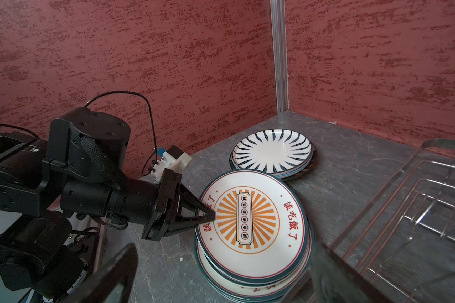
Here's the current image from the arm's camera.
the top plate at pixel (250, 226) horizontal side vs hand - right
forward gap from fingertips along the tool axis to the top plate at pixel (250, 226) - 15.0 cm
